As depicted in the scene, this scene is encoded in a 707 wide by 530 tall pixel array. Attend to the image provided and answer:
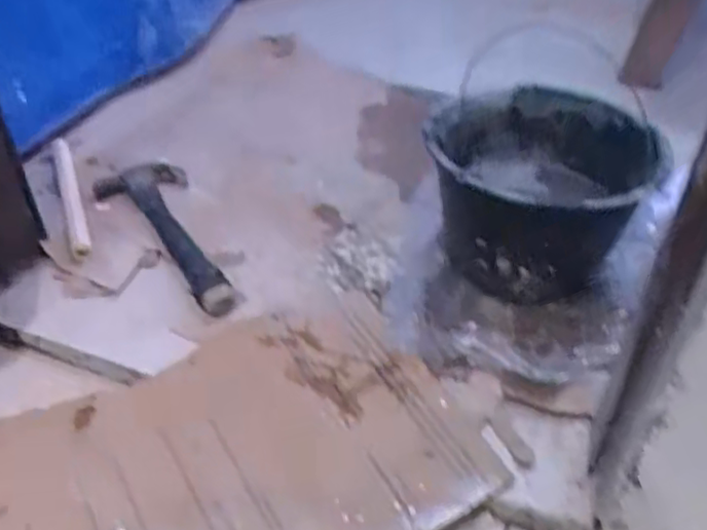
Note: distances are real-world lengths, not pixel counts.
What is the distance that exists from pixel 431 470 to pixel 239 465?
179 millimetres

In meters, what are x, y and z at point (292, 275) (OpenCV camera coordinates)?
(-0.075, 0.013, 0.855)

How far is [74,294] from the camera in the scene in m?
0.843

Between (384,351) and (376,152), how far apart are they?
0.506 metres

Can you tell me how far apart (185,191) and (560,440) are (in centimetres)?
61.6

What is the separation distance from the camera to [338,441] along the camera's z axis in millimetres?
658

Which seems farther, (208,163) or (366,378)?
(208,163)

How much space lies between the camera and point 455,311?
0.819m

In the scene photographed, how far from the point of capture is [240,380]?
0.701m

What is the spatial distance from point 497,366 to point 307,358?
0.648 feet

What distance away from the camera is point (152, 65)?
133.4cm

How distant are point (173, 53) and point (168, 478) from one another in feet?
3.103

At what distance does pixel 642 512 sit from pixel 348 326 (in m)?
0.335

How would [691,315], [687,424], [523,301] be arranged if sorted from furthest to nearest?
[523,301] > [687,424] > [691,315]

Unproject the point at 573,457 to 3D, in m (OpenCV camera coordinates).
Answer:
(0.205, 0.179, 0.645)

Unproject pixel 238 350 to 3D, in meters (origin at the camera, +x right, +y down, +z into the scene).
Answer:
(-0.121, 0.091, 0.734)

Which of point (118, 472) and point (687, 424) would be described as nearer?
point (687, 424)

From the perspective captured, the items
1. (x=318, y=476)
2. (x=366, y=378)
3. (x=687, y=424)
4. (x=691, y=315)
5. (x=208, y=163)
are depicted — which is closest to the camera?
(x=691, y=315)

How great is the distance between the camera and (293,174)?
1002mm

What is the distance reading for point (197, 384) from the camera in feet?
2.305

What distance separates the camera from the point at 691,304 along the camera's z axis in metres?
0.435

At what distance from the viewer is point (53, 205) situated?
1.024 metres
